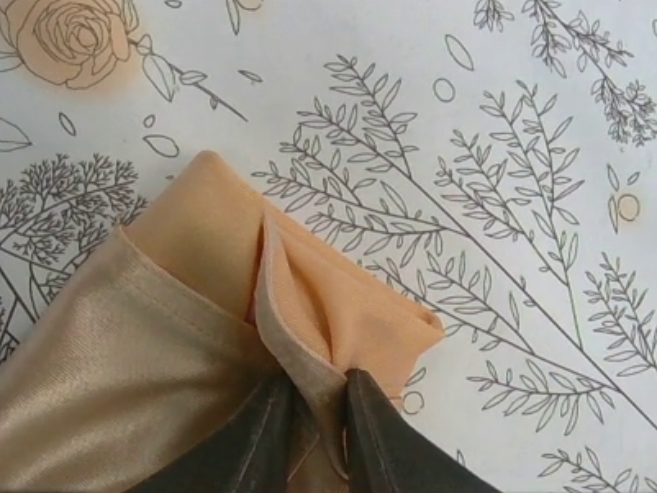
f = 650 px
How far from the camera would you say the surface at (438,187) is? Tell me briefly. Close to 171 mm.
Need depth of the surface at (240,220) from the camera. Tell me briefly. 140 mm, roughly.
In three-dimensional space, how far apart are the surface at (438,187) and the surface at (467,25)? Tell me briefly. Close to 45 mm.
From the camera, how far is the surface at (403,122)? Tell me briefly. Somewhere near 171 mm.
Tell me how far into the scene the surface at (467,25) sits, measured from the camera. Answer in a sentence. It's roughly 177 mm from the lens.
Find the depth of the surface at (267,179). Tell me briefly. Close to 161 mm.
